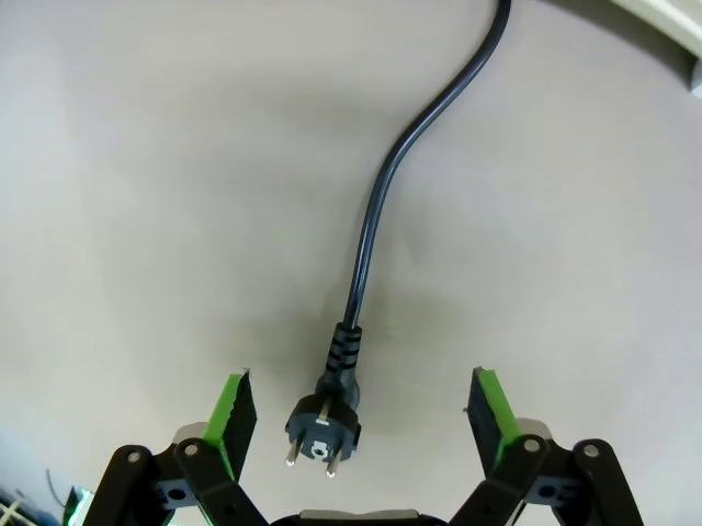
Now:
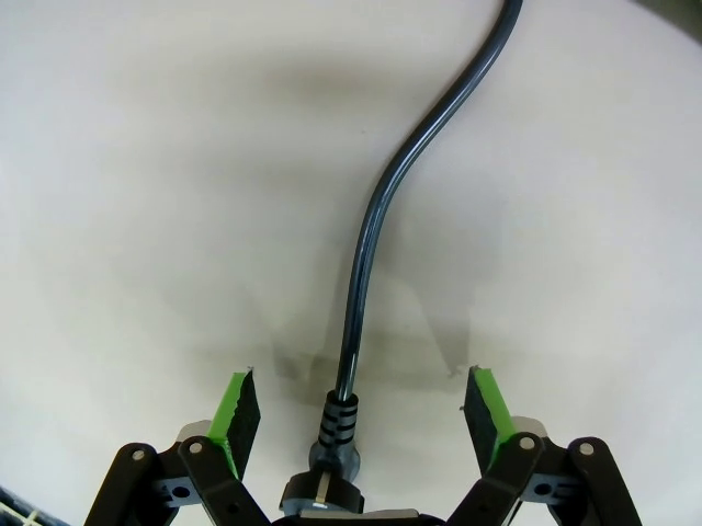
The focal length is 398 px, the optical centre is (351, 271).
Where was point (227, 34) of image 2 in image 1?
[281, 32]
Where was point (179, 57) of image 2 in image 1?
[241, 46]
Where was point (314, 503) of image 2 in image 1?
[317, 419]
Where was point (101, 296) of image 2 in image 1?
[147, 236]
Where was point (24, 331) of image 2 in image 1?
[63, 270]
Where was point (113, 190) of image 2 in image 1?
[173, 145]
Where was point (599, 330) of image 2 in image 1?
[566, 290]
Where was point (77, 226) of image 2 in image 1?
[135, 174]
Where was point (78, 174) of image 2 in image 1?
[142, 131]
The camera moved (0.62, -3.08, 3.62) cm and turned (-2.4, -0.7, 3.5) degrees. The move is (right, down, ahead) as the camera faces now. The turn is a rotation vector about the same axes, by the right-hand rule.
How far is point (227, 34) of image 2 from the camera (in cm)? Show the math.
In image 1: (281, 32)
Lens distortion: too large to triangulate
Depth ≈ 11.7 cm
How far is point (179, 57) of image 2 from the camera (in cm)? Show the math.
In image 1: (241, 46)
Lens distortion: too large to triangulate
Depth ≈ 11.9 cm
